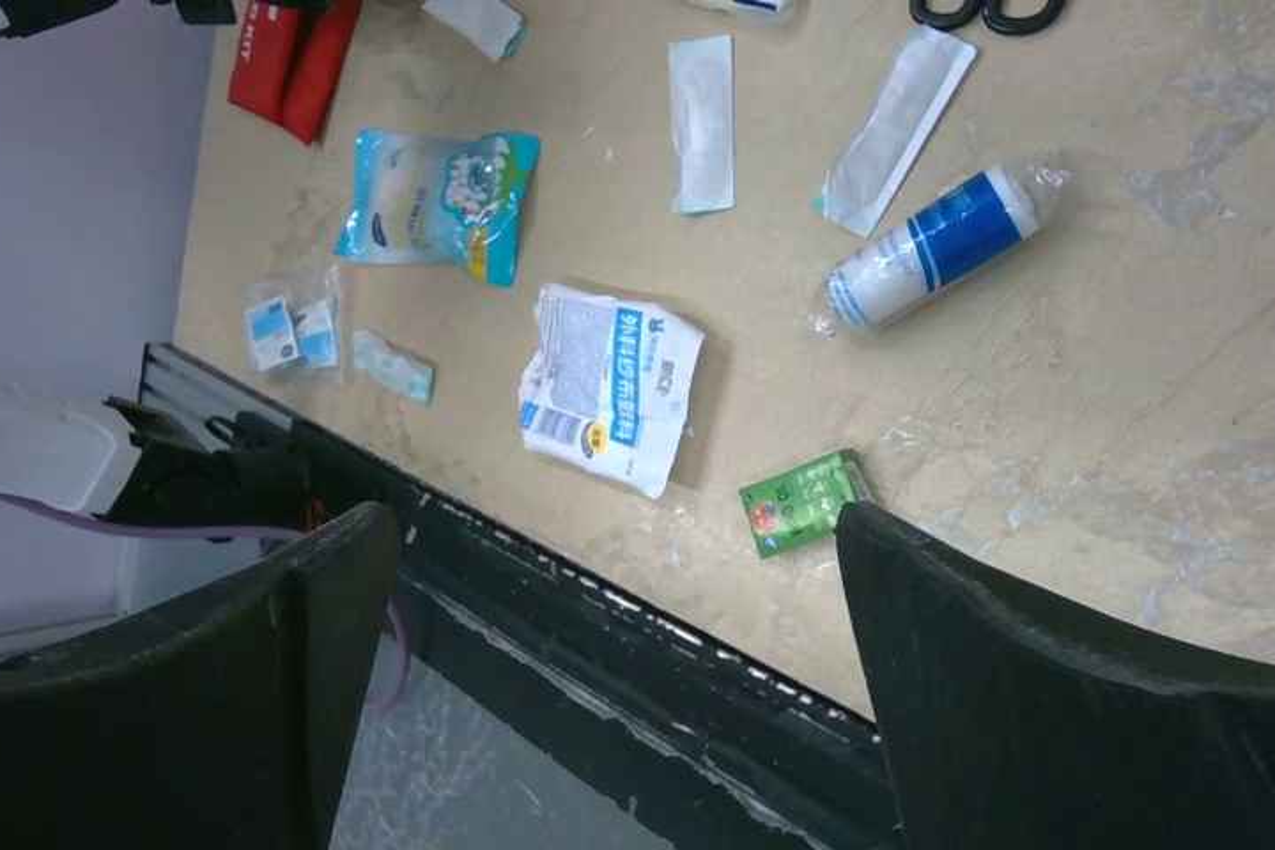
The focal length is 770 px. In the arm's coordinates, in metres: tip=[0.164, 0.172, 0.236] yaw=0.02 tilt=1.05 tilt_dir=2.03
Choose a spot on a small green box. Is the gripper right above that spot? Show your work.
Small green box: pixel (794, 503)
Where the gripper would land: (935, 477)
Offset right in the picture ≈ -0.057 m
Offset up in the picture ≈ -0.013 m
Picture right, in the arm's axes = (cos(yaw), sin(yaw)) = (cos(0.02), sin(0.02)) = (1.000, 0.020)
Picture up, in the arm's axes = (-sin(yaw), cos(yaw)) = (-0.020, 1.000)
Move = offset right × picture right + offset up × picture up = -0.057 × (1.000, 0.020) + (-0.013) × (-0.020, 1.000) = (-0.057, -0.014) m
New position = tip + move = (0.164, 0.172) + (-0.057, -0.014) = (0.107, 0.158) m
Length of the move = √((-0.057)² + (-0.014)²) = 0.059 m
Lined up (within 0.02 m)? 0.059 ≥ 0.02, so no
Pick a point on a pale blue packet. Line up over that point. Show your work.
Pale blue packet: pixel (440, 186)
Where the gripper would land: (935, 477)
Offset right in the picture ≈ -0.292 m
Offset up in the picture ≈ 0.178 m
Picture right, in the arm's axes = (cos(yaw), sin(yaw)) = (cos(0.02), sin(0.02)) = (1.000, 0.020)
Picture up, in the arm's axes = (-sin(yaw), cos(yaw)) = (-0.020, 1.000)
Move = offset right × picture right + offset up × picture up = -0.292 × (1.000, 0.020) + 0.178 × (-0.020, 1.000) = (-0.296, 0.172) m
New position = tip + move = (0.164, 0.172) + (-0.296, 0.172) = (-0.132, 0.344) m
Length of the move = √((-0.296)² + 0.172²) = 0.342 m
Lined up before moving (within 0.02 m)? 0.342 ≥ 0.02, so no
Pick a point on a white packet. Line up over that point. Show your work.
White packet: pixel (606, 381)
Where the gripper would land: (935, 477)
Offset right in the picture ≈ -0.162 m
Offset up in the picture ≈ 0.048 m
Picture right, in the arm's axes = (cos(yaw), sin(yaw)) = (cos(0.02), sin(0.02)) = (1.000, 0.020)
Picture up, in the arm's axes = (-sin(yaw), cos(yaw)) = (-0.020, 1.000)
Move = offset right × picture right + offset up × picture up = -0.162 × (1.000, 0.020) + 0.048 × (-0.020, 1.000) = (-0.163, 0.045) m
New position = tip + move = (0.164, 0.172) + (-0.163, 0.045) = (0.001, 0.217) m
Length of the move = √((-0.163)² + 0.045²) = 0.169 m
Lined up before moving (within 0.02 m)? 0.169 ≥ 0.02, so no
